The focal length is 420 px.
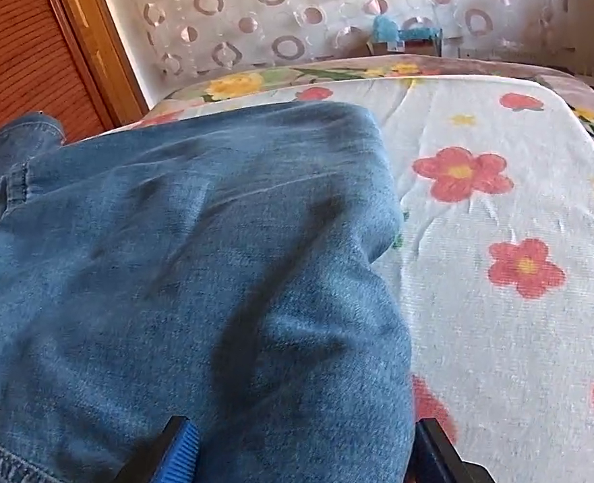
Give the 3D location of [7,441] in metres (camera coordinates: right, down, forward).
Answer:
(-0.113, 0.071, 0.122)

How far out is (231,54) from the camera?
196.7 cm

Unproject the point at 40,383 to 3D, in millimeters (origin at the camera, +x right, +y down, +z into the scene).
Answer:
(-104, 52, 140)

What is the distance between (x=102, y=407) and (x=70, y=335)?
0.139 feet

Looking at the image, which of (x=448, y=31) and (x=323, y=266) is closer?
(x=323, y=266)

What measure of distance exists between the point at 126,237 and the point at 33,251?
0.064m

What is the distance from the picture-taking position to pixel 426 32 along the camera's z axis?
162.3cm

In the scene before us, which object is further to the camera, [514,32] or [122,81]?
[122,81]

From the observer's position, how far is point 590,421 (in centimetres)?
10.6

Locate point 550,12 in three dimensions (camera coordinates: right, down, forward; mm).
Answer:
(1062, -1059, 1408)

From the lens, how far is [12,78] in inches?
36.20

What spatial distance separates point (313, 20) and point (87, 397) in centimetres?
198.0

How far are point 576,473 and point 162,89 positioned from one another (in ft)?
7.910

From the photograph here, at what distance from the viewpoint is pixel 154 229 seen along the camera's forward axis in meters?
0.189

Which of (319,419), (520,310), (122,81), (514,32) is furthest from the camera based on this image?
(122,81)

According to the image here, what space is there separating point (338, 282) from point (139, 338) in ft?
0.245

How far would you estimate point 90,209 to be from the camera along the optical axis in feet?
0.696

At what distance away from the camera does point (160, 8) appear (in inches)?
72.36

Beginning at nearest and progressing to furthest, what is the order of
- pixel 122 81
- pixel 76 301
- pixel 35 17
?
1. pixel 76 301
2. pixel 35 17
3. pixel 122 81

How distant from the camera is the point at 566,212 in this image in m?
0.183

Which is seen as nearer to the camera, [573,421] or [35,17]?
[573,421]

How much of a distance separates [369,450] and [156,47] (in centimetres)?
232.1

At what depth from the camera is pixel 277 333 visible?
12.4cm
